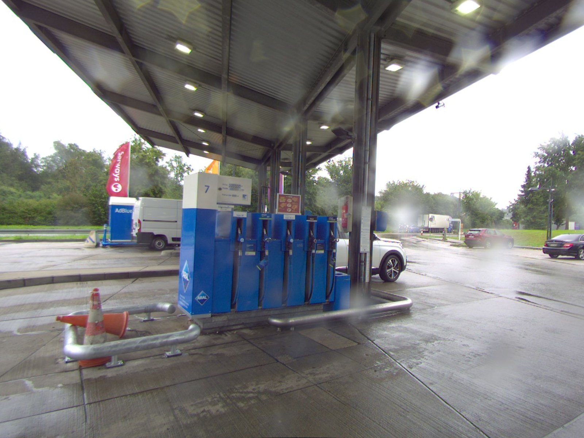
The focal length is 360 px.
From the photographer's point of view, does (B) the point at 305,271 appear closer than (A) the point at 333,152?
Yes

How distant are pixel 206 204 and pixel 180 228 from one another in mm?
644

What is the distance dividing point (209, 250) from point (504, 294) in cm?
625

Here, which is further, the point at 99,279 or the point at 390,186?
the point at 390,186

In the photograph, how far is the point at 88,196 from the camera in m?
39.5

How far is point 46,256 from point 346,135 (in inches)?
477

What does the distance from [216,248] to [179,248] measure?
1.64 feet

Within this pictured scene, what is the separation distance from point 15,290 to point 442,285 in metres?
8.89

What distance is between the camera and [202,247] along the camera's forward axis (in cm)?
466

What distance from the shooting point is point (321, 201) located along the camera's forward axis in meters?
56.5

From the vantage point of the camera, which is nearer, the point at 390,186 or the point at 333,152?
the point at 333,152

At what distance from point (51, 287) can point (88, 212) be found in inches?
1437

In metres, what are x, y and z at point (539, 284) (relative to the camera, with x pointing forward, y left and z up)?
(9.05, -6.35, -1.62)

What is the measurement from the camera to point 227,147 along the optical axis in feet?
72.3

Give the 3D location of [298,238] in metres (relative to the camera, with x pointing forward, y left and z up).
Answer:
(5.46, -0.09, -0.29)

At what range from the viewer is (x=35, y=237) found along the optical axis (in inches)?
847

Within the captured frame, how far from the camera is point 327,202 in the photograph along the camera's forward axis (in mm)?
59232

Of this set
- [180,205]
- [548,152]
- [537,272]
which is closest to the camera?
[180,205]

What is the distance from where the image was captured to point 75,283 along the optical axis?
7858 millimetres

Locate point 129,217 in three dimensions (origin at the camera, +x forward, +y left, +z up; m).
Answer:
(19.21, 8.59, 0.08)

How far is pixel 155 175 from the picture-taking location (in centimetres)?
4190

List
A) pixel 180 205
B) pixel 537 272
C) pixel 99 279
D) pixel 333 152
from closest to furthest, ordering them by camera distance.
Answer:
pixel 180 205
pixel 99 279
pixel 537 272
pixel 333 152

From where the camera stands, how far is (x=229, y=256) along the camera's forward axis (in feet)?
16.1
